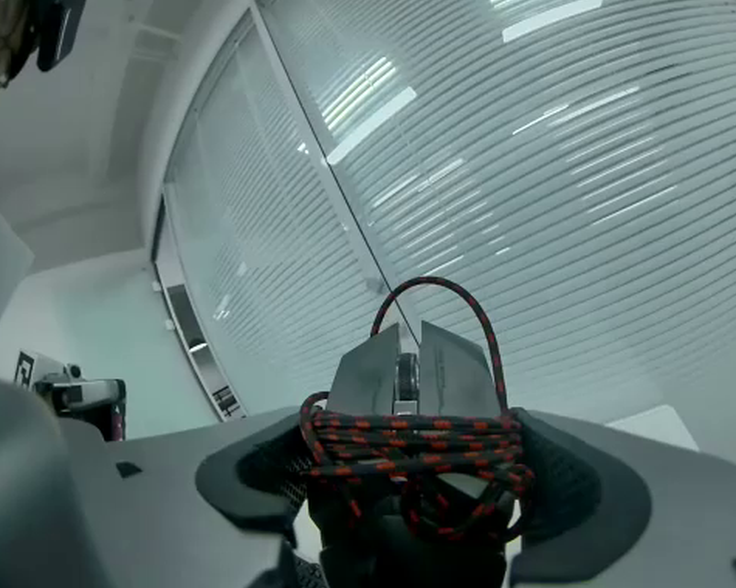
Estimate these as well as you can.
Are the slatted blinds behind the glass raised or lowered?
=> Lowered
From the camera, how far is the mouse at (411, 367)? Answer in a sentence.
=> The camera sees the mouse at (411, 367) at a depth of 4.4 inches.
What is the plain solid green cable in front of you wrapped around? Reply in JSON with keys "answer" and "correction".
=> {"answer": "a computer mouse", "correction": "The cable is not plain green; it is black with red flecks."}
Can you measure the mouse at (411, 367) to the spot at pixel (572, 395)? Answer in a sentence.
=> The distance of the mouse at (411, 367) from the spot at pixel (572, 395) is about 18.2 inches.
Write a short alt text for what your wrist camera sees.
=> Gripper holding a corded mouse near window blinds
